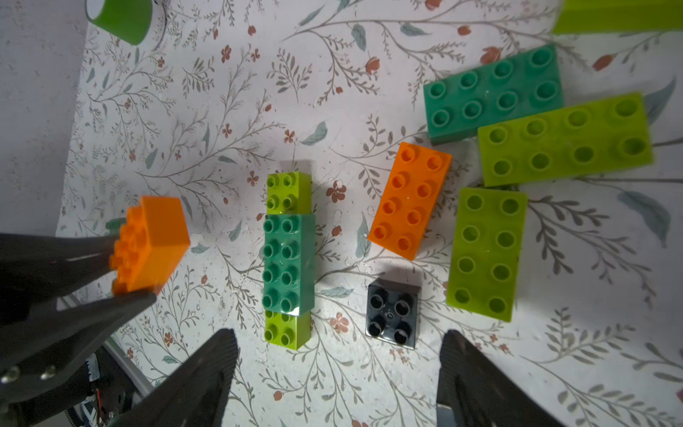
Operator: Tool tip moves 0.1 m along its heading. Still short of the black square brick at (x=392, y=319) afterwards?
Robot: Nope.
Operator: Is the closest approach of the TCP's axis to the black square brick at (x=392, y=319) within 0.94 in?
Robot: Nope.
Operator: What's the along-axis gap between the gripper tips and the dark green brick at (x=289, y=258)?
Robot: 65 mm.
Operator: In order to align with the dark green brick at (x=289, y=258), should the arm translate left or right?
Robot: Left.
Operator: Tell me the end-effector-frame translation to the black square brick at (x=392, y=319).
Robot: Right: 33 mm; down: 38 mm; forward: 44 mm.
